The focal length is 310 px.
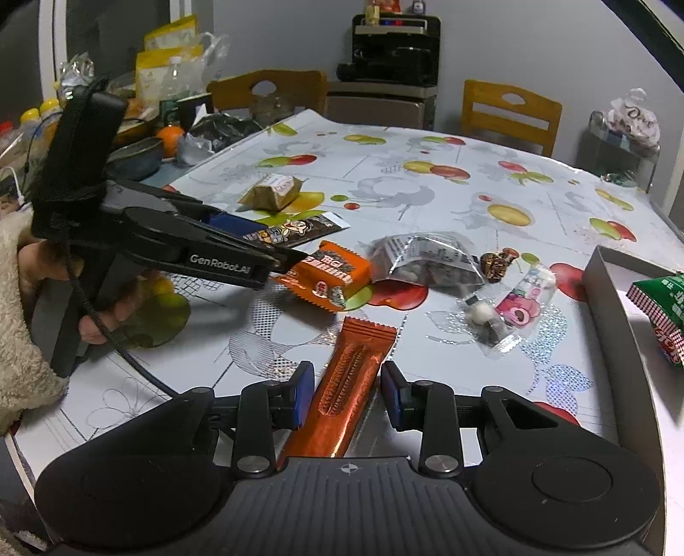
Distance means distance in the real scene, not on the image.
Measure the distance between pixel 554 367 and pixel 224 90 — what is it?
3.331 ft

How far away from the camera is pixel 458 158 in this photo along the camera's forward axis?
0.49 metres

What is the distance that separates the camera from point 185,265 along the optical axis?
143 millimetres

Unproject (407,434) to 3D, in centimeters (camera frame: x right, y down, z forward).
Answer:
(2.9, 7.0, 14.6)

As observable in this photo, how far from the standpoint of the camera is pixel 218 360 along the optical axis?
7.09 inches

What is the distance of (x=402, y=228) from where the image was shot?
299 mm

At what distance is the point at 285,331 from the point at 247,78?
88.2cm

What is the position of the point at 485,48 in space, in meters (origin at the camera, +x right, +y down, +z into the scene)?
(0.593, -1.062, 0.990)

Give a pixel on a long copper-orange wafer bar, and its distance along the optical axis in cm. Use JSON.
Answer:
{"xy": [350, 385], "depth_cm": 13.8}

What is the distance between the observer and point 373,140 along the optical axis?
1.825 feet

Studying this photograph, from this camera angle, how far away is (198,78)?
61.0 cm

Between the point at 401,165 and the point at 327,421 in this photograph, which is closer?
the point at 327,421

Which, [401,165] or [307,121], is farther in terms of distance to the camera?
[307,121]

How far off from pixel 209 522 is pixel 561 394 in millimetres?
193

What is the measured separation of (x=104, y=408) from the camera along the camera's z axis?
14.4 centimetres

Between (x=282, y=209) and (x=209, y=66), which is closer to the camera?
(x=282, y=209)

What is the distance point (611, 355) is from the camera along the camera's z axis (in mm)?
161

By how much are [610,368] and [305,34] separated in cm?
178.6
